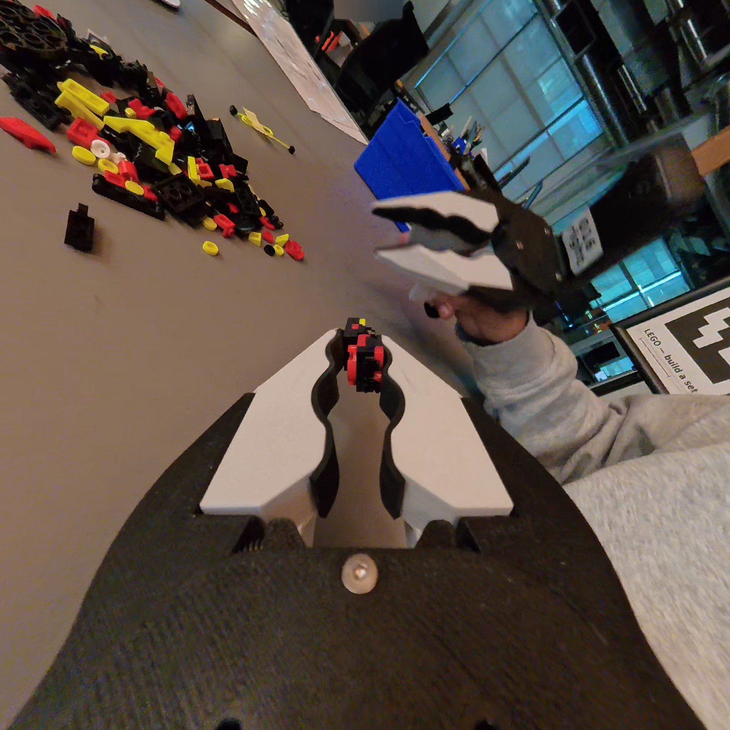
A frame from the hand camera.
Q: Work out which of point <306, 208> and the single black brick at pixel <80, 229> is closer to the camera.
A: single black brick at pixel <80, 229>
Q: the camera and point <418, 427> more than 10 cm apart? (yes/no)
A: no
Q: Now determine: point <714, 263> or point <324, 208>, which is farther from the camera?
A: point <714, 263>
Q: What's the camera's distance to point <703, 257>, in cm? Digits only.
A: 435.3
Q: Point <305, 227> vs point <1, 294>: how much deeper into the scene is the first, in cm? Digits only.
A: 17.4
